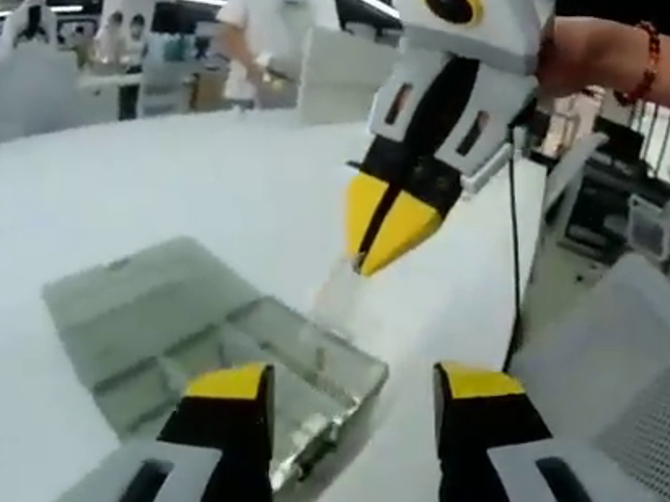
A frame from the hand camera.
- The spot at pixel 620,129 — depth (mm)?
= 2181
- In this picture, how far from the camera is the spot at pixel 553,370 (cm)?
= 23.2
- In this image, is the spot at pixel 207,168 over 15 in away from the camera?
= yes
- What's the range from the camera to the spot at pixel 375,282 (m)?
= 0.397
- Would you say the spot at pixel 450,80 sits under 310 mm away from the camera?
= yes
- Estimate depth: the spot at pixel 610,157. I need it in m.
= 2.309
